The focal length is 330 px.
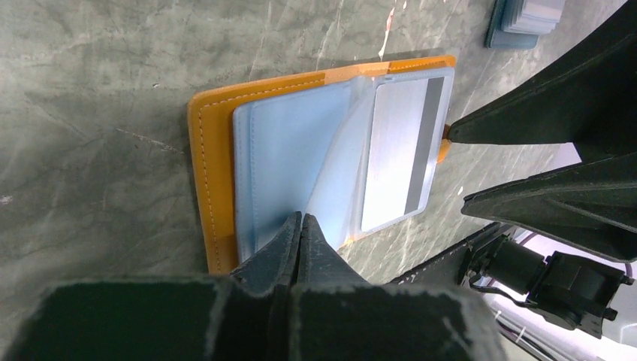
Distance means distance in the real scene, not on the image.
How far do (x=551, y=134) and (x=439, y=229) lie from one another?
144mm

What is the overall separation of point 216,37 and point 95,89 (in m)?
0.038

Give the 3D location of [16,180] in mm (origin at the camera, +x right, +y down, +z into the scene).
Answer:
(-76, -1, 81)

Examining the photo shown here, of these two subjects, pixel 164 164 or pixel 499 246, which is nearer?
pixel 164 164

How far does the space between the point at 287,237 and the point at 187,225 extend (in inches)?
1.57

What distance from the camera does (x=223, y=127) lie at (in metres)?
0.109

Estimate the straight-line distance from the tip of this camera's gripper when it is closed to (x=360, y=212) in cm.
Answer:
4.4

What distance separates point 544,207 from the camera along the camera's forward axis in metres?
0.154

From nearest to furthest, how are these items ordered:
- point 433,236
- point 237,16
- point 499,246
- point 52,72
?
1. point 52,72
2. point 237,16
3. point 433,236
4. point 499,246

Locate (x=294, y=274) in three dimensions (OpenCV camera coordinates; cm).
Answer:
(-0.6, 2.4, 8.6)

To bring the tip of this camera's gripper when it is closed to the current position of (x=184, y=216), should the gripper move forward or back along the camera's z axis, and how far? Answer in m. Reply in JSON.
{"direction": "back", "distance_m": 0.031}

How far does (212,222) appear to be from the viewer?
120 mm

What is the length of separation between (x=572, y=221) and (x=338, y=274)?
14.5 centimetres

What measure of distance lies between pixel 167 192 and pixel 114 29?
0.167 ft

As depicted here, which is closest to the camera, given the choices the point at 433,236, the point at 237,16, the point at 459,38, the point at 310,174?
the point at 237,16

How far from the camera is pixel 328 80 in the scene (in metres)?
0.133

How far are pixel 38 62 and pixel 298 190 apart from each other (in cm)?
9.3

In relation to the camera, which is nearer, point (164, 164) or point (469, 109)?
point (164, 164)

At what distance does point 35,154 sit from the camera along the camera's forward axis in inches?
3.23

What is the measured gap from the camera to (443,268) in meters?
0.367

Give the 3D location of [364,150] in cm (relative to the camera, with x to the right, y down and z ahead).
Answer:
(2.4, -1.6, 16.3)

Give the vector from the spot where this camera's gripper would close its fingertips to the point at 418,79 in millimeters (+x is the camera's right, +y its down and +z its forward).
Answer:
(58, -70, 16)

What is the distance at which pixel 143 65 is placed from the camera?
3.57 inches

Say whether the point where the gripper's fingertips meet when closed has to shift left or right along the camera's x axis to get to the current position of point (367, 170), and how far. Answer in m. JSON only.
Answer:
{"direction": "right", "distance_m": 0.032}

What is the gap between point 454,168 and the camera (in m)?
0.278

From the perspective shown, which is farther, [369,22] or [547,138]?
[547,138]

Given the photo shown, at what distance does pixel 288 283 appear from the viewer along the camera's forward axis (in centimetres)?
7.5
